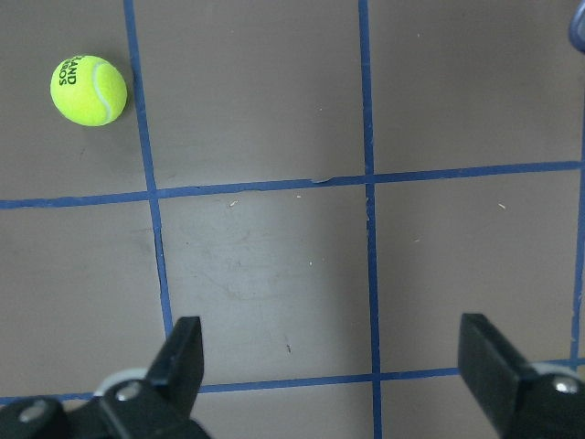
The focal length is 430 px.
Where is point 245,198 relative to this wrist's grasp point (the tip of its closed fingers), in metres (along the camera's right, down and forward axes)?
(-0.073, -0.060, 0.319)

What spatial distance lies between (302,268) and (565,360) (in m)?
0.343

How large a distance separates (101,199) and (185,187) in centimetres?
9.5

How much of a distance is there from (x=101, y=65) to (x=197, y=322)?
0.361 m

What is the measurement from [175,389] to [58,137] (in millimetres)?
437

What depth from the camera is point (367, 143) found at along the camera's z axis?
46.9 cm

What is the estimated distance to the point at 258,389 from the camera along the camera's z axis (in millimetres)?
521

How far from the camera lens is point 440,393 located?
52.6 cm

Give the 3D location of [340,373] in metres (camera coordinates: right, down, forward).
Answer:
(0.049, 0.189, 0.519)

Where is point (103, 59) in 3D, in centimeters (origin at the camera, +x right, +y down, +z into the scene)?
(-19.2, -15.4, 41.7)

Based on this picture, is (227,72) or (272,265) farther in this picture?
(272,265)

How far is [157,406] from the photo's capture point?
94 millimetres

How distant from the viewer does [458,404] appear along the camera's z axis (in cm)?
52.9

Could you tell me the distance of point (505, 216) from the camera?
1.595 ft

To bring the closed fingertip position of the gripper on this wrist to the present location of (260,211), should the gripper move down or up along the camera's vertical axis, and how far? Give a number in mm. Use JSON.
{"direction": "up", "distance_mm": 46}

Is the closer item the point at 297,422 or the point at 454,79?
the point at 454,79

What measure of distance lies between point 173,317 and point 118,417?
43.4 centimetres

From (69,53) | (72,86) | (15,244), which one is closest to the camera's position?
(72,86)

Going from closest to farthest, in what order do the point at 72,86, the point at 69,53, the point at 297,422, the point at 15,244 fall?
1. the point at 72,86
2. the point at 69,53
3. the point at 15,244
4. the point at 297,422

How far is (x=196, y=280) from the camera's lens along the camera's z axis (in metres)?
0.495

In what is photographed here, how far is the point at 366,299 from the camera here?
0.502 meters

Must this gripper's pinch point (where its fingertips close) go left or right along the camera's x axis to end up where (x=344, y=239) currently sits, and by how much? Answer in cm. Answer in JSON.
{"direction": "right", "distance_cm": 3.9}

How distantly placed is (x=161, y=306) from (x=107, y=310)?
63mm

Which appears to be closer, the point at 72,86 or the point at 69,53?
the point at 72,86

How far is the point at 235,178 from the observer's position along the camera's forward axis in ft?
1.554

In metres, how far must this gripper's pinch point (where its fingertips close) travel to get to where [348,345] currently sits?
0.374

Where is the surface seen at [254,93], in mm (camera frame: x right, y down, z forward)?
(-49, -133, 458)
